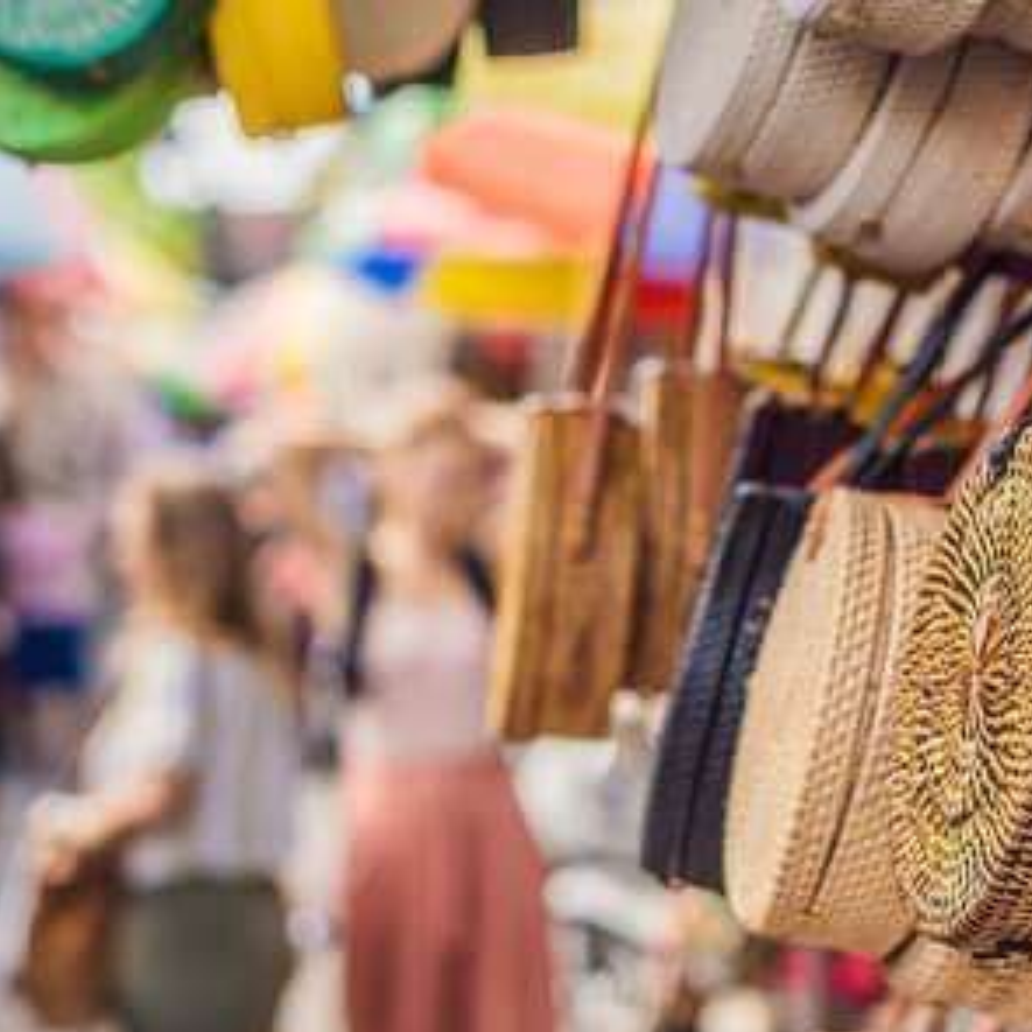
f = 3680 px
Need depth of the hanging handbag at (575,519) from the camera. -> 1.98 meters
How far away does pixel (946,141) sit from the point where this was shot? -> 1.69 meters
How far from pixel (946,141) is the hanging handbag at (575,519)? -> 0.38 meters
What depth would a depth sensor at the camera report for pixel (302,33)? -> 1.73 meters
